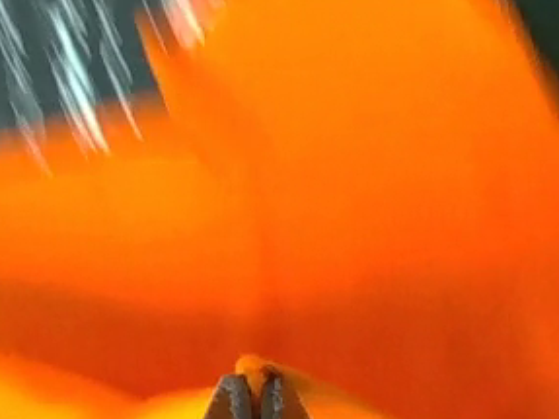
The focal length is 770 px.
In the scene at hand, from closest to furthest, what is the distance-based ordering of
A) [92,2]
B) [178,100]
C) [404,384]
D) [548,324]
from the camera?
[548,324], [404,384], [178,100], [92,2]

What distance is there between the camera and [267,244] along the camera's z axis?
0.40 m

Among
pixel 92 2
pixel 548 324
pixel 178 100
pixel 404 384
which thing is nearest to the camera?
pixel 548 324

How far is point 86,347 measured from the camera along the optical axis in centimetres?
47.3

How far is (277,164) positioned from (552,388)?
17.1 cm

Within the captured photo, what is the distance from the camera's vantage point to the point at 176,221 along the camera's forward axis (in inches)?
17.34

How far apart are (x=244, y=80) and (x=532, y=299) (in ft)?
0.60

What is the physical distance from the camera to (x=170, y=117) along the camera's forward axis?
0.45 m

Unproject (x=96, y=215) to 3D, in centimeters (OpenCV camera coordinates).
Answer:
(-11.5, 0.4, 48.1)

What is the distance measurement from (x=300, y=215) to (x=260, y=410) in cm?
26.6

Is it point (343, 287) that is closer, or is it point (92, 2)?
point (343, 287)

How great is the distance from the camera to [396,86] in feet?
1.18

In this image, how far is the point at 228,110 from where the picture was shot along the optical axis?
41.2 centimetres

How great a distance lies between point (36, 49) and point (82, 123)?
0.225 ft

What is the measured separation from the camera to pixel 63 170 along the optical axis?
0.51m

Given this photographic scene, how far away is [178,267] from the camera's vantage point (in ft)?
1.44

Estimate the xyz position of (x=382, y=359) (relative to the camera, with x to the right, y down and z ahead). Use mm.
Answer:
(49, 72, 359)

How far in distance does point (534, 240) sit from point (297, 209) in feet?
0.39

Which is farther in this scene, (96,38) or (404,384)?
(96,38)

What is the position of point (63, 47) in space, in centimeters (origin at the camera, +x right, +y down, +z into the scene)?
(-14.2, -10.5, 51.2)

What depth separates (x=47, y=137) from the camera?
0.53 metres

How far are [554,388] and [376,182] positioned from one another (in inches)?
4.80
